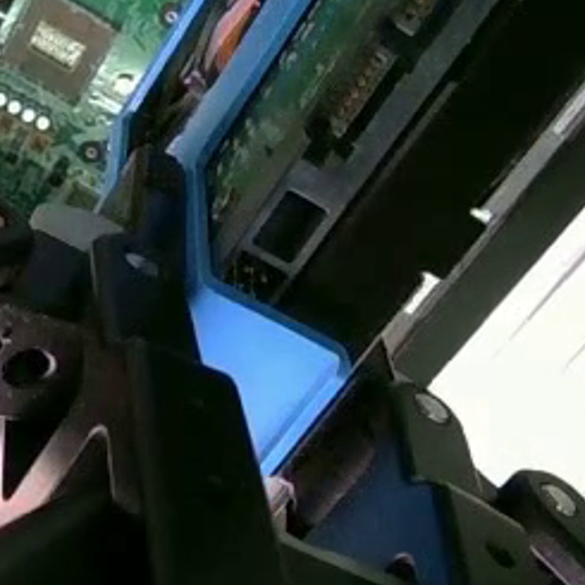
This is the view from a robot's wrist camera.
Input: Looking at this photo, what's the depth of the processor chip near x=58, y=41?
a: 23 centimetres
b: 12 centimetres
c: 43 centimetres
Output: c: 43 centimetres
Input: Any idea how wide the processor chip near x=58, y=41 is?
a: 4 centimetres
b: 2 centimetres
Output: a: 4 centimetres
